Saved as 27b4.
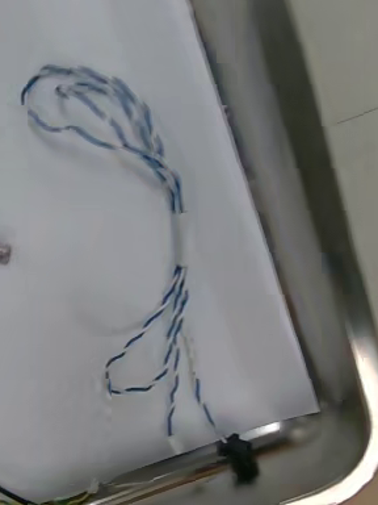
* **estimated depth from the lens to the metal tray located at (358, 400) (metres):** 0.192
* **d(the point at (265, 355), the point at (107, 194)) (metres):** 0.091
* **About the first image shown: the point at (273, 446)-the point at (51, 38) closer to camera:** point at (51, 38)
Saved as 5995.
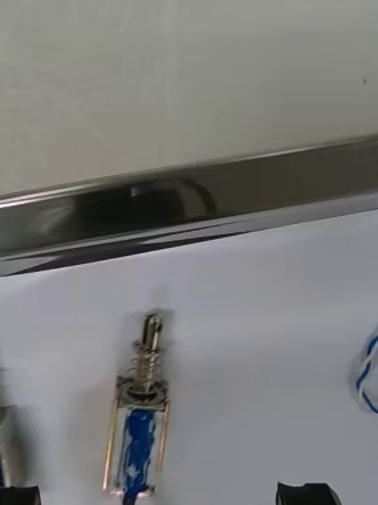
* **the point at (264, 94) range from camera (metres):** 0.139
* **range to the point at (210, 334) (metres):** 0.152
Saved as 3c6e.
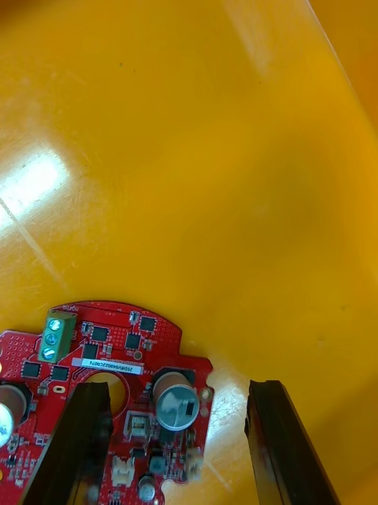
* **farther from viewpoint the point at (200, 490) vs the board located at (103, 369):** point at (200, 490)
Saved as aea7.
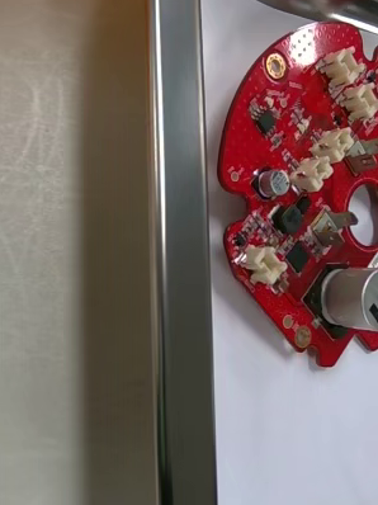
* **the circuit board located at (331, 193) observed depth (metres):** 0.151
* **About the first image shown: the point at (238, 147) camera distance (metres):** 0.192
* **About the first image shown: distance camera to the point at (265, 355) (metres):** 0.212
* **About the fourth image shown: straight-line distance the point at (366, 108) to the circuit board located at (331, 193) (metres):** 0.029
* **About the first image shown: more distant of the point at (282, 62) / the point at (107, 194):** point at (107, 194)
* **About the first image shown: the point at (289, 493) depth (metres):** 0.198
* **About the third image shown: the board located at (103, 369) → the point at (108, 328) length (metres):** 0.016
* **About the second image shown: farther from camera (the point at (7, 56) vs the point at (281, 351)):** point at (281, 351)
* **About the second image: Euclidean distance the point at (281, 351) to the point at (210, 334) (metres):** 0.023
